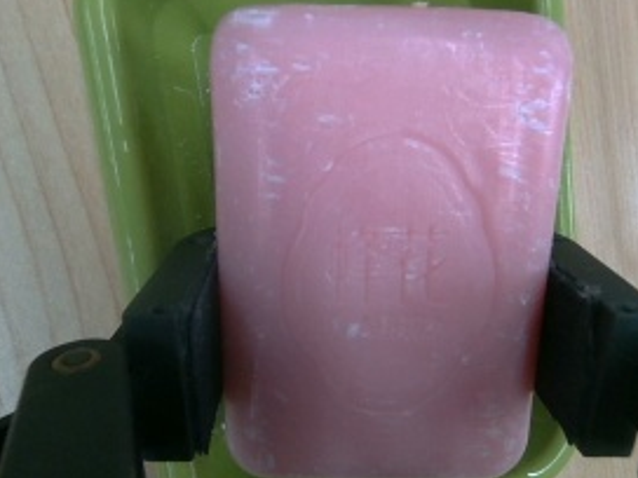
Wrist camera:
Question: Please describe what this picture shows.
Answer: A black gripper is positioned around a pink bar of soap with an oval imprint, above a glossy green dish on a light wooden surface.

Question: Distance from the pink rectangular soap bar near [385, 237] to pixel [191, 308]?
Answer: ~0.027 m

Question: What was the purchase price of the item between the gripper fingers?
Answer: The photo cannot show its price.

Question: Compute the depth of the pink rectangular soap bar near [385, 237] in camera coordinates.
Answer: ~0.068 m

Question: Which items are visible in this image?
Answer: The image shows a pink bar of soap, a green dish, black gripper fingers and a wooden surface.

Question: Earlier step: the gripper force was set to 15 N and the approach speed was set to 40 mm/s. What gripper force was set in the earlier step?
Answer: The gripper force was set to 15 N.

